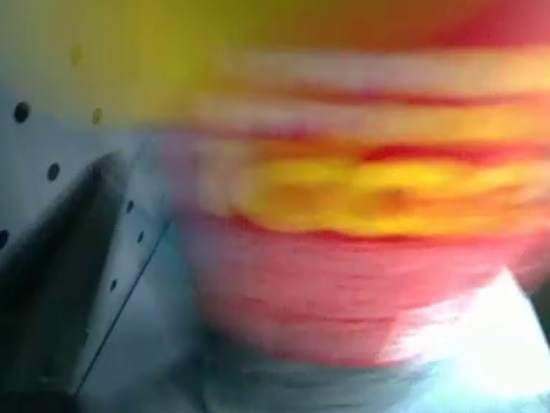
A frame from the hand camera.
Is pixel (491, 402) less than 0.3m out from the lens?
Yes.
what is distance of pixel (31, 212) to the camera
0.133m.
